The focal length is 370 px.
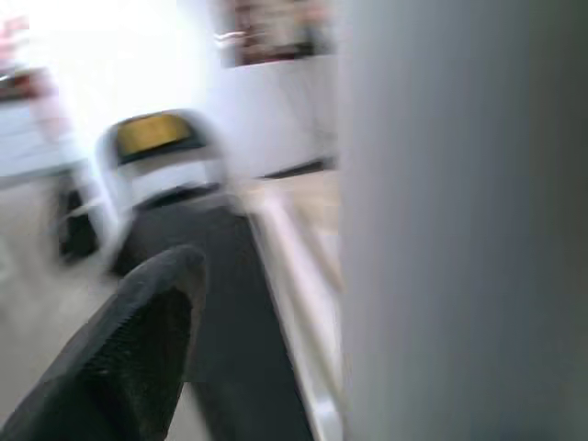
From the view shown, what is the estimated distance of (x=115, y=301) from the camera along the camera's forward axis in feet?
0.223

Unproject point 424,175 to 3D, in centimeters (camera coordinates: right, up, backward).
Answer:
(2.2, 0.7, -6.2)

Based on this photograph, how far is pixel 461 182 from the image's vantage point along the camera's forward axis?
6.1cm

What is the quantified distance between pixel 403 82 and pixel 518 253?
1.54 inches

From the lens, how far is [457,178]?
0.060m

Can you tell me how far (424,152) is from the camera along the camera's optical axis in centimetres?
6.3

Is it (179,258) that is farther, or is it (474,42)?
(179,258)

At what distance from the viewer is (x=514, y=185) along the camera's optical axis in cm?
5.7

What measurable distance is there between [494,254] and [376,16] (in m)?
0.053

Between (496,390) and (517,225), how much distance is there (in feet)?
0.104

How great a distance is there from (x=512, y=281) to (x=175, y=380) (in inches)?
2.50

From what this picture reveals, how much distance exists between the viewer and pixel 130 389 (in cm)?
6.3

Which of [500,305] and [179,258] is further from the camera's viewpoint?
[179,258]

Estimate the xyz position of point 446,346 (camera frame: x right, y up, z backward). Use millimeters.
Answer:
(28, -24, -68)

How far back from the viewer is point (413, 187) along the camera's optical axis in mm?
63

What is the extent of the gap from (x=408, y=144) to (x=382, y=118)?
0.57 inches

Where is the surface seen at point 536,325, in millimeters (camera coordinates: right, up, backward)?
(40, -18, -62)

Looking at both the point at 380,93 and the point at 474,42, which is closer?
the point at 474,42

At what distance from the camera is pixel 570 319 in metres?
0.061

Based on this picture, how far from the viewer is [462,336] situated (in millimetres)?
66
